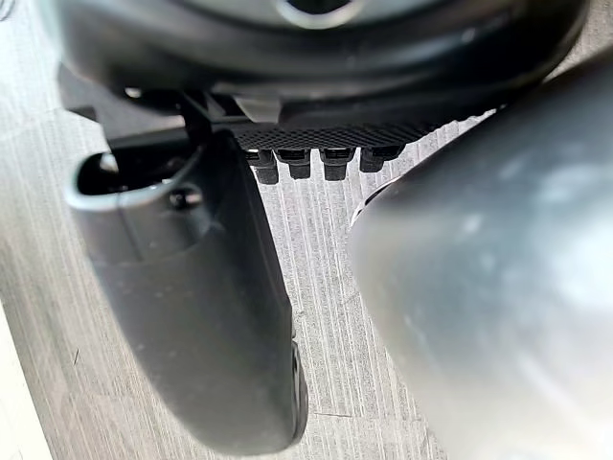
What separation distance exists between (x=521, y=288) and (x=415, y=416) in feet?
2.73

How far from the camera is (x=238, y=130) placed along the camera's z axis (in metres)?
0.07

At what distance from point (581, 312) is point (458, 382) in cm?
3.8

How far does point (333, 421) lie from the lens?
31.55 inches

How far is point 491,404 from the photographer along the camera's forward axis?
0.08 metres

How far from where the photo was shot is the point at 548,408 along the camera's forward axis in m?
0.07

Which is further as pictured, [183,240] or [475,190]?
[475,190]

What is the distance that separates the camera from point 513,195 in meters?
0.07

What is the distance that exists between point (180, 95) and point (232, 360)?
0.05 m

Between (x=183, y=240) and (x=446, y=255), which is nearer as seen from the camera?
(x=183, y=240)

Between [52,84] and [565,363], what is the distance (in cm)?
131.1

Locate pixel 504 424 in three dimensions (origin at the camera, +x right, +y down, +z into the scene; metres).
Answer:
(0.051, 0.051, 0.076)

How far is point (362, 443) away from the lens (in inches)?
31.00

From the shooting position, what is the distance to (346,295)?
0.73 metres

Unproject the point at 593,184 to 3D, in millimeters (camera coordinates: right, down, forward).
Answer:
(60, -11, 60)

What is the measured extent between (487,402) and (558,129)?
0.233 ft

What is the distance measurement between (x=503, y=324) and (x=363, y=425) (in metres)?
0.87

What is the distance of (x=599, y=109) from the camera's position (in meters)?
0.06

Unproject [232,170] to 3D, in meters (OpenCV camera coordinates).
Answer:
(-0.017, -0.014, 0.061)

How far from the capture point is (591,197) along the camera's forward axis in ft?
0.20

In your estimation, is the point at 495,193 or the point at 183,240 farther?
the point at 495,193
